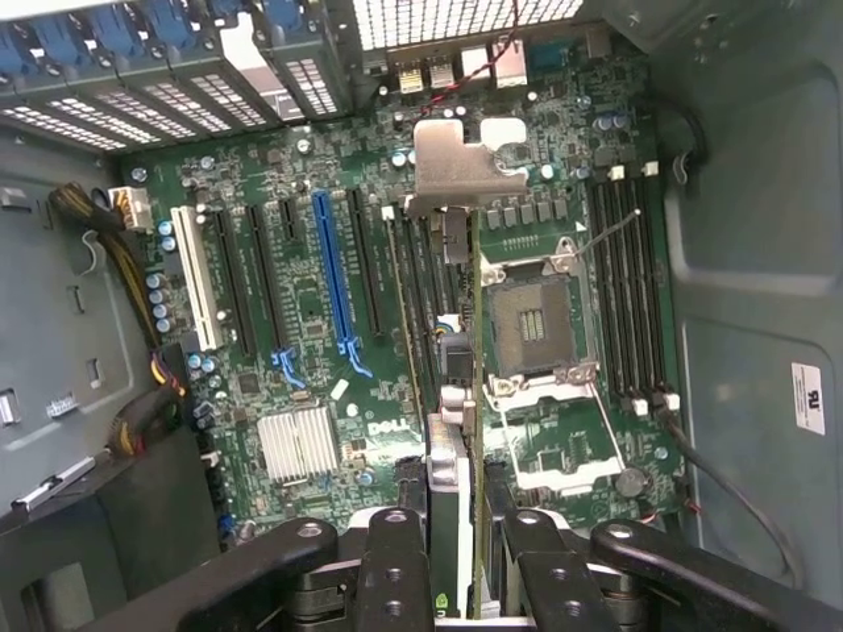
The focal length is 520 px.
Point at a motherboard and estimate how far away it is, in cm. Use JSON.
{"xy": [318, 310], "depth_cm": 32.1}
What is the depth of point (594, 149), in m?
0.314
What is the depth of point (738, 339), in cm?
27.1
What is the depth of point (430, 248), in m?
0.316
